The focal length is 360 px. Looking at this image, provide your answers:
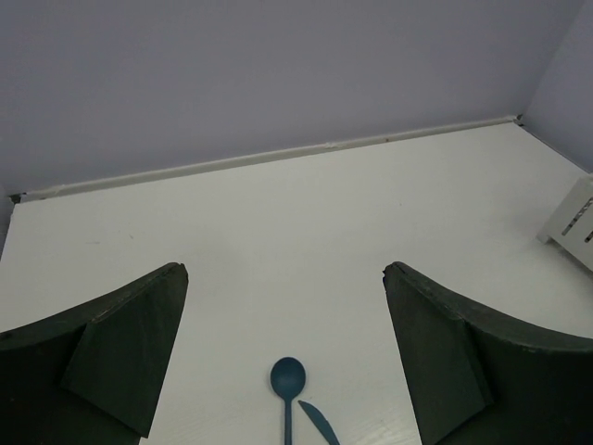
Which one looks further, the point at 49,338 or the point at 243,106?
the point at 243,106

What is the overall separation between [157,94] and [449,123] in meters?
0.685

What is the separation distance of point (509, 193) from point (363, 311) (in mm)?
427

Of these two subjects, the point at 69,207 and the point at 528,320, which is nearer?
the point at 528,320

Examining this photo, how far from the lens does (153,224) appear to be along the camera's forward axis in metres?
0.595

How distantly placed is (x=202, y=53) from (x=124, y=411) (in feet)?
2.024

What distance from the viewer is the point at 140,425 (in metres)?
0.108

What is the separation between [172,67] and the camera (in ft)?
1.970

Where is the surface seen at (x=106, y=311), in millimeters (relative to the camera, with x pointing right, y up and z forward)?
(-50, -22, 93)

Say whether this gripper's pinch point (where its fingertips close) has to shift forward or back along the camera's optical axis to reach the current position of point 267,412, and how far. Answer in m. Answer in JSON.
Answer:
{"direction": "forward", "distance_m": 0.252}

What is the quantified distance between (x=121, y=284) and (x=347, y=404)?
345mm

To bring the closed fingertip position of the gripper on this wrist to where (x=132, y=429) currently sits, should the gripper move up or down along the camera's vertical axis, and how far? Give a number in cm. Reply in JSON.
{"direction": "down", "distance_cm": 4.1}

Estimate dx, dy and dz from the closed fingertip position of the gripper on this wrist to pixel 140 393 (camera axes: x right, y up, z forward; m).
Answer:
(-0.042, -0.033, -0.042)

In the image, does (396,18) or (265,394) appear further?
(396,18)

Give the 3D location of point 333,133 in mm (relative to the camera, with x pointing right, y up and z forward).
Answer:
(76, 209, 808)

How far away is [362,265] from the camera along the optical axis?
0.556 meters

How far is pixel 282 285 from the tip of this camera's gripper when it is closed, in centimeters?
38.0

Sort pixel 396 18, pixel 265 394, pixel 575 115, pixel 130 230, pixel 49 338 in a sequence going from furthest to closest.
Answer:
1. pixel 575 115
2. pixel 396 18
3. pixel 130 230
4. pixel 265 394
5. pixel 49 338

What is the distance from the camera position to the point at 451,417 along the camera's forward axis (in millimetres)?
88

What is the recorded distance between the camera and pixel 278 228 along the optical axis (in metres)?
0.604

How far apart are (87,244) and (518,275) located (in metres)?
0.671

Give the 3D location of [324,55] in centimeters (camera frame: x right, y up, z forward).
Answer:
(4.8, 32.1, 67.2)

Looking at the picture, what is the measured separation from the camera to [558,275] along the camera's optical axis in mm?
562

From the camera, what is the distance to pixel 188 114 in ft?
2.187

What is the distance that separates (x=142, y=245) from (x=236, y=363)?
25.1 centimetres

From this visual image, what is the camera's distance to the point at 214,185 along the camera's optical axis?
0.673 meters

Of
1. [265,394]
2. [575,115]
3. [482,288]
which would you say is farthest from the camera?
[575,115]
